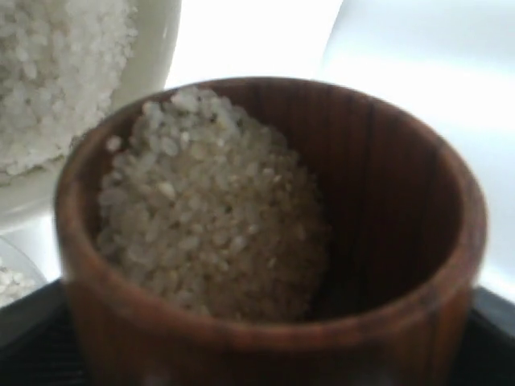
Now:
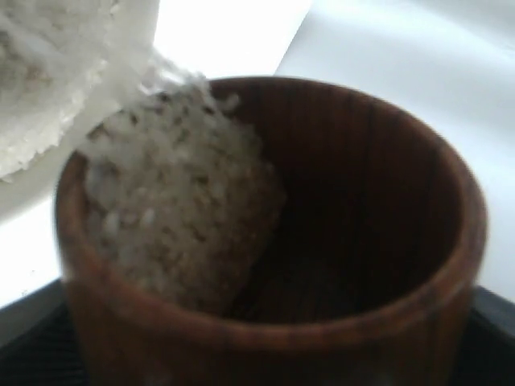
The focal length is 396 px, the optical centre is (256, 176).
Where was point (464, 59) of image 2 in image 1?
out of view
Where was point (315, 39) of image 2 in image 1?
[357, 19]
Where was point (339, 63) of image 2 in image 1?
[387, 38]
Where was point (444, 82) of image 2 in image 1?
[511, 35]
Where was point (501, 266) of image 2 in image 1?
out of view
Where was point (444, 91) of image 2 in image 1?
[512, 45]
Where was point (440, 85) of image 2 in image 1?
[507, 40]
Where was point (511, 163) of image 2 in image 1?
out of view
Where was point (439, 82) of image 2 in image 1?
[505, 36]
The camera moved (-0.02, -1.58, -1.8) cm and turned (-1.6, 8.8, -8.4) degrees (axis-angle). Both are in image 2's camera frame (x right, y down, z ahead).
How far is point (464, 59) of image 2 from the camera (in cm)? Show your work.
Same point in image 1: out of view, so can't triangulate
Depth by eye ≈ 55.5 cm
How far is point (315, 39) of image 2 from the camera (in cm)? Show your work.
Same point in image 1: (357, 19)
Lens distortion: small
Corrected for the turn = (357, 19) rotated by (1.6, -8.8, 8.4) degrees = (317, 23)
Disparity in y = 23 - 39 = -16 px
Pixels from centre = 23 - 176 = -153 px
Depth = (focal length * move down - pixels from centre * move ahead) / disparity = (396 * (-1.58) - (-153) * (-1.8)) / (-16) = (-625.68 - 275.4) / (-16) = -901.08 / (-16) = 56.3 cm
